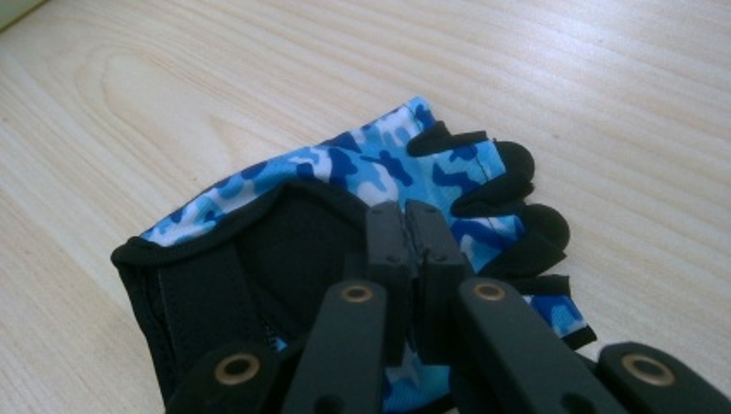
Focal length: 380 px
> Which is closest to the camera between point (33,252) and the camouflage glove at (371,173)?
camouflage glove at (371,173)
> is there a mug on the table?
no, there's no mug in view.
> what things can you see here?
a blue camo fingerless glove with black trim on a light wood-grain surface, plus the black gripper in front of it.
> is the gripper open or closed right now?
it looks closed, or very nearly, with its two fingers right next to each other.
